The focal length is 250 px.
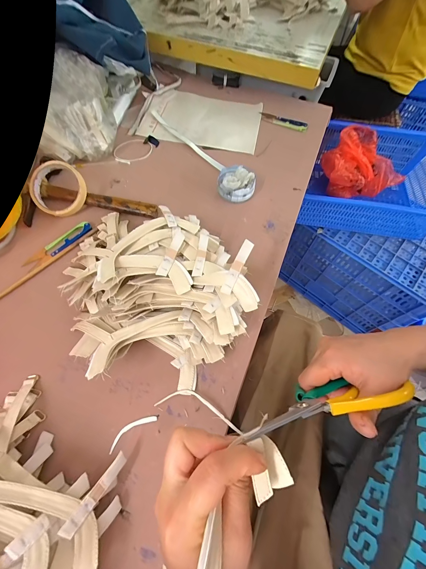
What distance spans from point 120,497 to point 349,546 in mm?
225

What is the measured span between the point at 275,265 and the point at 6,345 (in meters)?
0.411

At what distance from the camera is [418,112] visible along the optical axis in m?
1.254

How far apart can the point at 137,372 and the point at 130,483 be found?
118mm

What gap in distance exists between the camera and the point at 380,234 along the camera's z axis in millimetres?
835

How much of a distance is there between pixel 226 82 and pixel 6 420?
82.1cm

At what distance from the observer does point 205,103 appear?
1.974 feet

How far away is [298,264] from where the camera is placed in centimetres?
105.7

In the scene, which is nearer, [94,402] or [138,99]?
[94,402]

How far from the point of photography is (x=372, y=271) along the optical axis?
0.824 meters

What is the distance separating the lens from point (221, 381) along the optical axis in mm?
331

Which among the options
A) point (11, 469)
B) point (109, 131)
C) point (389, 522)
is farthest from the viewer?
point (109, 131)

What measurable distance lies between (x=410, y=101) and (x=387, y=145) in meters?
0.690

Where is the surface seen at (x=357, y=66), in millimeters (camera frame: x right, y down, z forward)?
(458, -689, 787)

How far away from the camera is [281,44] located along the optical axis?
577 mm

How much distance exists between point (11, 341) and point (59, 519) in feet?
0.732

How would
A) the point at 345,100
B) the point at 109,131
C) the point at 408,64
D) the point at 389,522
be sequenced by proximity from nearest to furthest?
the point at 389,522 < the point at 109,131 < the point at 408,64 < the point at 345,100

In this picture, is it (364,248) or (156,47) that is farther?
(364,248)

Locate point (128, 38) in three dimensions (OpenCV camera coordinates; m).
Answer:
(-0.161, -0.470, 0.476)

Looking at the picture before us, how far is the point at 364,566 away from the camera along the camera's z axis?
186mm

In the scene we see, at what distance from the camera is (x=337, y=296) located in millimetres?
1020

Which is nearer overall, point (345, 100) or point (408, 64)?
point (408, 64)

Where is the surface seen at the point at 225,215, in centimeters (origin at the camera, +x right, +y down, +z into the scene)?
(2.3, -12.5, 45.4)
